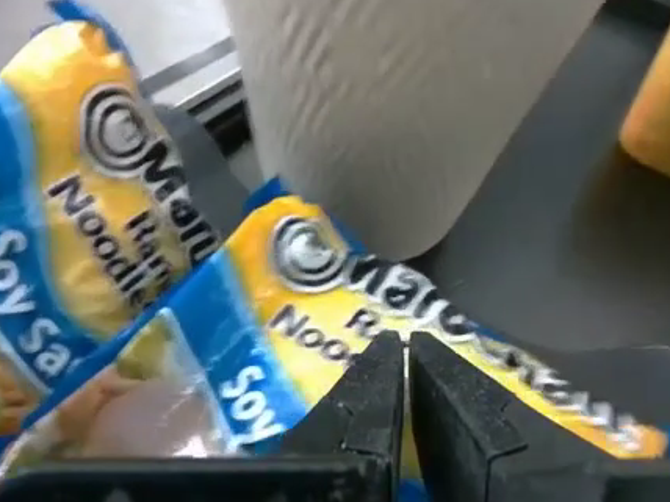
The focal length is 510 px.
whether the spot at 262,366 is farther from the viewer than the spot at 442,241
no

What is the depth value of the spot at 393,230 (millimeters)? Reply in plain English.
About 206 millimeters from the camera.

Let me know how far beyond the spot at 492,182 the spot at 172,43 sits along the viewing direction. (Unit: millimeters) Reply in plain English.
Looks like 1480 millimeters.

